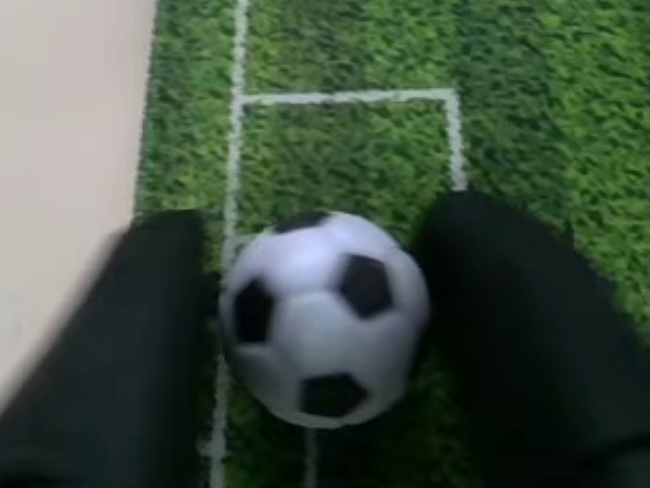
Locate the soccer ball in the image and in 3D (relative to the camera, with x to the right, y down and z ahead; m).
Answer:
[327, 314], at (0.000, 0.006, 0.081)

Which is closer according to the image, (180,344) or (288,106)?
(180,344)

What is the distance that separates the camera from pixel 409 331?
0.275 feet

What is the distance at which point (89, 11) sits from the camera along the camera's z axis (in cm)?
12.4

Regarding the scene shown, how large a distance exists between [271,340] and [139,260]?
0.048 feet

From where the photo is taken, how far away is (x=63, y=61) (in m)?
0.121

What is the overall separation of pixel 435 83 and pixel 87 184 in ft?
0.159

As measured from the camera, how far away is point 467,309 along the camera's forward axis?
8.1 centimetres

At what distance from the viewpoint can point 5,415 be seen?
65mm

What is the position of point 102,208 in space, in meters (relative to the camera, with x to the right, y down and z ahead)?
(-0.029, -0.005, 0.112)

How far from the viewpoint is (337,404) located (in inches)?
3.24

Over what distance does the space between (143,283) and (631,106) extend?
68 mm

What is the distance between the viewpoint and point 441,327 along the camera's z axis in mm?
88

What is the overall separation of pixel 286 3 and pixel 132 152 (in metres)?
0.030

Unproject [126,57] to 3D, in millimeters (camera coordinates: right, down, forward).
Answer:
(-29, -27, 121)

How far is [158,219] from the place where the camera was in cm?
8.8

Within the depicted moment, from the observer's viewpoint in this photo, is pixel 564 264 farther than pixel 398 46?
No

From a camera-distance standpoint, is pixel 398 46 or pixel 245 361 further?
pixel 398 46
